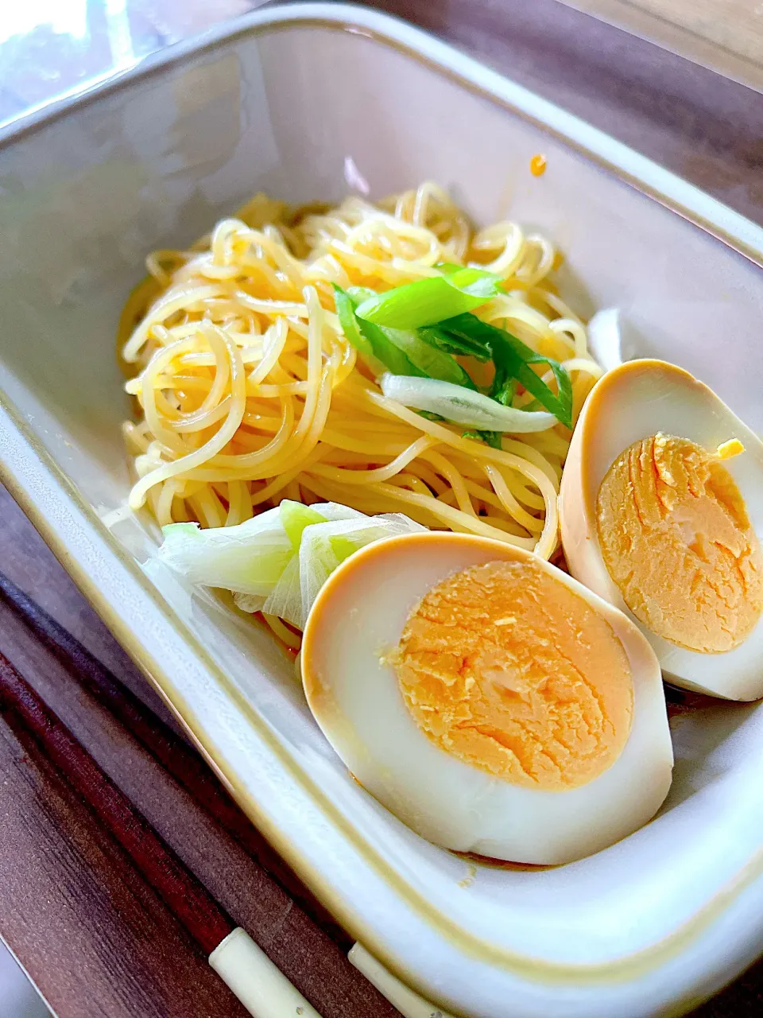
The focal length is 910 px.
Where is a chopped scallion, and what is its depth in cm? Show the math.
Position in the image: (431, 299)
Edge pixels: (358, 316), (501, 281)
Size in the image = sqrt((501 - 358)**2 + (316 - 281)**2) = 147 px
Physical size ~ 2.6 cm
Distance = focal length * physical size / size in the image = 910 * 2.6 / 147 = 16.1 cm
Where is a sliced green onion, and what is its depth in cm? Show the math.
Position in the image: (462, 406)
Edge pixels: (381, 382), (551, 425)
Size in the image = sqrt((551 - 381)**2 + (425 - 382)**2) = 175 px
Physical size ~ 3.0 cm
Distance = focal length * physical size / size in the image = 910 * 3.0 / 175 = 15.6 cm
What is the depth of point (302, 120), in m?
0.206
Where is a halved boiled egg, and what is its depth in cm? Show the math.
Position in the image: (489, 697)
Edge pixels: (320, 592), (656, 806)
Size in the image = sqrt((656 - 320)**2 + (806 - 592)**2) = 398 px
Physical size ~ 5.3 cm
Distance = focal length * physical size / size in the image = 910 * 5.3 / 398 = 12.1 cm
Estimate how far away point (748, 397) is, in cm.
15.9
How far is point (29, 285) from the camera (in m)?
0.173
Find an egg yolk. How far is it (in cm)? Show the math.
Position in the image: (516, 676)
Edge pixels: (420, 603), (620, 753)
Size in the image = sqrt((620 - 420)**2 + (753 - 603)**2) = 250 px
Physical size ~ 3.3 cm
Distance = focal length * physical size / size in the image = 910 * 3.3 / 250 = 12.0 cm
